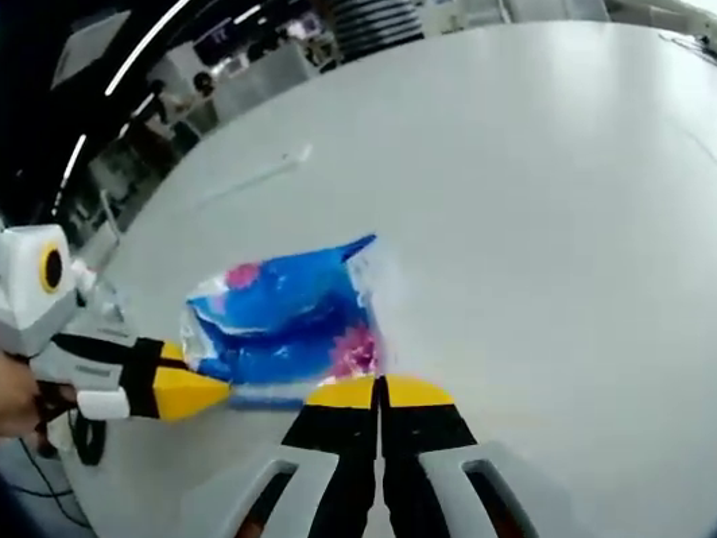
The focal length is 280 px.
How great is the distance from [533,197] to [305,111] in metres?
0.477

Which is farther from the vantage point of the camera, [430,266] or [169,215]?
[169,215]

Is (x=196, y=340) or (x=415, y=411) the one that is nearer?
(x=415, y=411)

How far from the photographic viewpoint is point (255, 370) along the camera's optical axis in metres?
0.160

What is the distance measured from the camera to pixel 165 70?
2.733 meters

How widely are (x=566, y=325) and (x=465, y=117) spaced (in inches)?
9.15

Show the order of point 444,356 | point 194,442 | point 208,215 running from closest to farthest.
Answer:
point 444,356 < point 194,442 < point 208,215

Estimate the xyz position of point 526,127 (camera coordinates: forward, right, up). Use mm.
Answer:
(205, 153, 127)

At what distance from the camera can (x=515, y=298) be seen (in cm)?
13.1

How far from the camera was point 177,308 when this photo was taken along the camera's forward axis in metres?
0.261

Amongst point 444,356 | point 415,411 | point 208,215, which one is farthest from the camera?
point 208,215

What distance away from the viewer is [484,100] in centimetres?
25.9

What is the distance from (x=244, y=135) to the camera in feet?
1.941

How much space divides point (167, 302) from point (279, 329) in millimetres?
213

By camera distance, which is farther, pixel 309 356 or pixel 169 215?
pixel 169 215

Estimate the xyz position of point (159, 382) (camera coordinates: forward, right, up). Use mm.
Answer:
(125, -114, -67)

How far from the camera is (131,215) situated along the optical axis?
3435mm

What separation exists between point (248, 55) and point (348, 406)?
12.182ft

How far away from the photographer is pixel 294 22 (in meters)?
2.250

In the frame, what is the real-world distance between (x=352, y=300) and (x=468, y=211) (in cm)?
9.8

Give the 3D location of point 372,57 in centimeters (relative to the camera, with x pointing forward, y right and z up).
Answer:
(63.8, 3.2, 58.8)

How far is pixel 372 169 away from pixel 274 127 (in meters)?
0.370

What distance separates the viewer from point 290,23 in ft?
7.419
